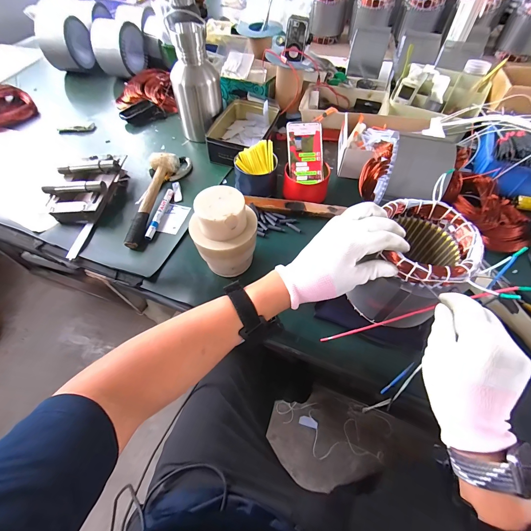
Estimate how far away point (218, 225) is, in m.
0.41
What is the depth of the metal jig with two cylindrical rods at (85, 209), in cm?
59.4
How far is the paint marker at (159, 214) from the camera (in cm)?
58.7
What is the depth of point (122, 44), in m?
0.86
